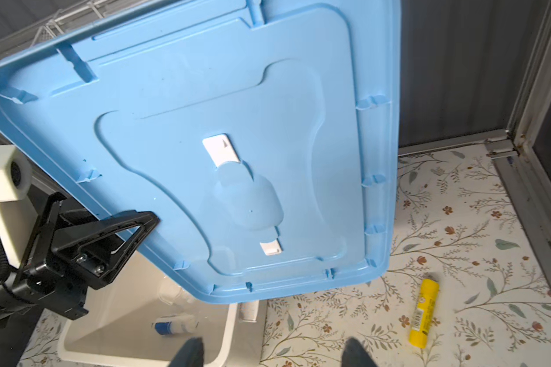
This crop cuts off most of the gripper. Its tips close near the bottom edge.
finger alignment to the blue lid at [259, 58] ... 0.2 inches to the left, 2.9 inches up
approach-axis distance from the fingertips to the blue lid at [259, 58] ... 4.6 inches
